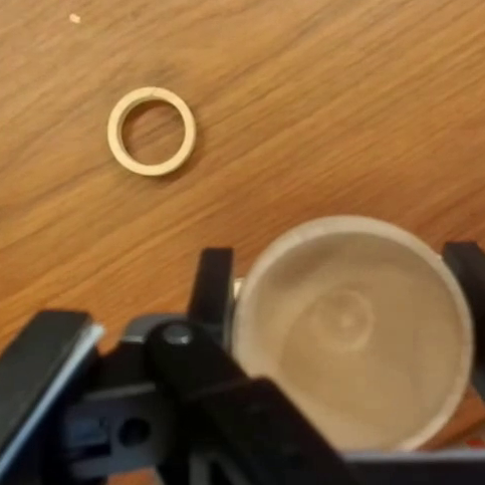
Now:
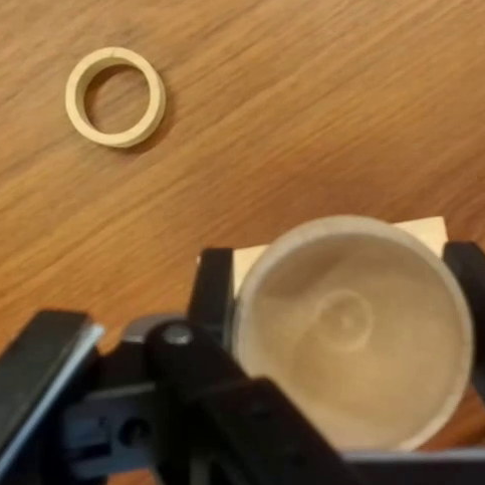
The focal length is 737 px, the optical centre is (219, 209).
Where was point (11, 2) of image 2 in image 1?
[56, 37]
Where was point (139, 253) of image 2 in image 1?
[168, 271]
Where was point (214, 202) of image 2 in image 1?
[237, 227]
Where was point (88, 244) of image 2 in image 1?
[123, 261]
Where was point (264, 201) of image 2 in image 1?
[282, 228]
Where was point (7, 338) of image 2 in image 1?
hidden
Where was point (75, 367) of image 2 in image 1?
on the gripper
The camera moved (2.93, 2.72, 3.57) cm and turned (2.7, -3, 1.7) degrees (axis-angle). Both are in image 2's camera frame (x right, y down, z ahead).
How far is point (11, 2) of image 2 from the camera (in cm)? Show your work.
In image 1: (56, 37)
Lens distortion: small
Without the rotation = (56, 37) rotated by (-2.7, 3, -1.7) degrees = (93, 79)
Disparity in x = 93 - 11 = 82 px
Pixels from centre = 93 - 219 = -126 px
Depth = (focal length * move right - pixels from centre * move ahead) / disparity = (737 * 2.93 - (-126) * 3.57) / 82 = (2159.41 - (-449.82)) / 82 = 2609.23 / 82 = 31.8 cm
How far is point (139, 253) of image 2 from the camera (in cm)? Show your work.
In image 1: (168, 271)
Lens distortion: small
Without the rotation = (168, 271) rotated by (-2.7, 3, -1.7) degrees = (209, 307)
Disparity in x = 209 - 139 = 70 px
Pixels from centre = 209 - 219 = -10 px
Depth = (focal length * move right - pixels from centre * move ahead) / disparity = (737 * 2.93 - (-10) * 3.57) / 70 = (2159.41 - (-35.7)) / 70 = 2195.11 / 70 = 31.4 cm
